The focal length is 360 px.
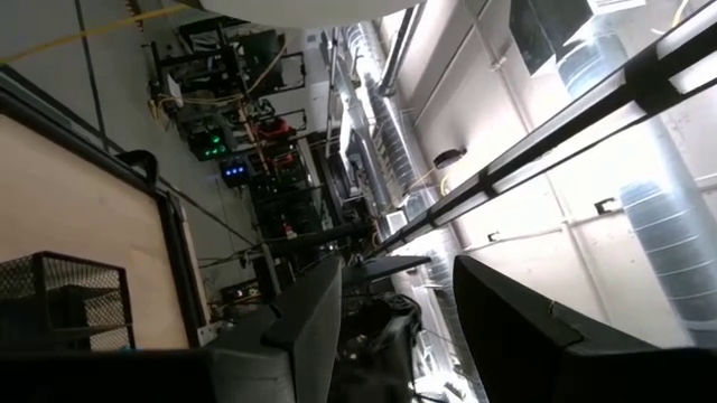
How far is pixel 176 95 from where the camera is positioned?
163.93 inches

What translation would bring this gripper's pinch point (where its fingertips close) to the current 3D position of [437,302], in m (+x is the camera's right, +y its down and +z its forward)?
(1.059, 1.352, 4.982)

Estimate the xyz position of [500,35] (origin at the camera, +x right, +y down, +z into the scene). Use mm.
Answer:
(1183, -1450, 3071)

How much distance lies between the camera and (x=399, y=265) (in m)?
1.40

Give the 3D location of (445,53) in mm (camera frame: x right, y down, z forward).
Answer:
(900, -1632, 3875)

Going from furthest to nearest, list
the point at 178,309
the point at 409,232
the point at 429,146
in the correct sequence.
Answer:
the point at 429,146 > the point at 409,232 > the point at 178,309

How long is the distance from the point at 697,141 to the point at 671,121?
16.1cm

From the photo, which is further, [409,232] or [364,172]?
[364,172]

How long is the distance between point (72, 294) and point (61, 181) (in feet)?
0.72

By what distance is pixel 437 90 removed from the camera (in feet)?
13.87

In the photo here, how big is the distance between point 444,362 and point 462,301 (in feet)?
18.17

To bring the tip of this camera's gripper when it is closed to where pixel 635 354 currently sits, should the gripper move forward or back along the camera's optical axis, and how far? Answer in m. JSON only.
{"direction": "back", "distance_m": 0.066}

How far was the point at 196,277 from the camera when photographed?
2.649ft

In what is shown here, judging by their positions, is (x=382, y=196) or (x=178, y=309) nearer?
(x=178, y=309)

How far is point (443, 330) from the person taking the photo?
5090 mm

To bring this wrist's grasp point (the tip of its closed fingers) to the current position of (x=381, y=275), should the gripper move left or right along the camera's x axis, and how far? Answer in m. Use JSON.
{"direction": "right", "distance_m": 0.066}

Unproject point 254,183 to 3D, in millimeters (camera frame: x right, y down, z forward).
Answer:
(-1711, -358, 5833)

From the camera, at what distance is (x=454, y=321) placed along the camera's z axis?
4.83 meters

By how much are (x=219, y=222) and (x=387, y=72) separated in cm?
308.9

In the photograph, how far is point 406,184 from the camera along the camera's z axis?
5.04 meters

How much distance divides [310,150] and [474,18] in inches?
129.87

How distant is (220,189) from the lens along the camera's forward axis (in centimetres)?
563.4

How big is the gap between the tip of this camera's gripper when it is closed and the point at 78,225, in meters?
0.50

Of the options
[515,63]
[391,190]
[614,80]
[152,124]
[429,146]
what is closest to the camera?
[614,80]

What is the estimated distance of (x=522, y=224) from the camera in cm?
343.9

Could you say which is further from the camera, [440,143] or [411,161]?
[411,161]

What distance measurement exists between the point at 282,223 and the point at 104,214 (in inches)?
212.14
